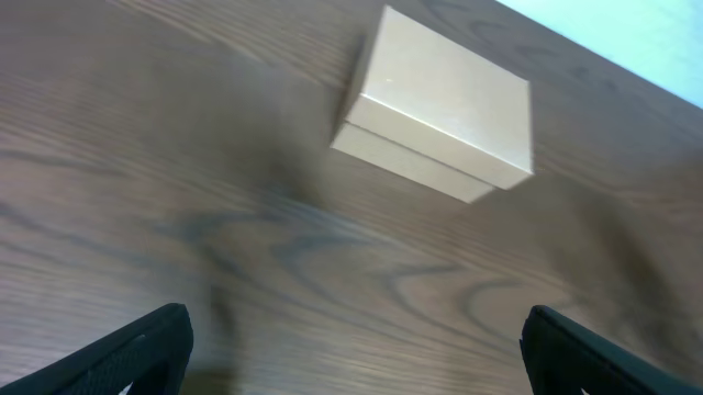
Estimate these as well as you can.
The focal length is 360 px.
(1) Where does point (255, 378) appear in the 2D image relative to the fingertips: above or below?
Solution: below
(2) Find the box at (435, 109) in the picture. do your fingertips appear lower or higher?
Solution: lower
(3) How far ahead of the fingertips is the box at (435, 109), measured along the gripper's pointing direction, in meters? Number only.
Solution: 0.277
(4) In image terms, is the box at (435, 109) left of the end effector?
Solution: no
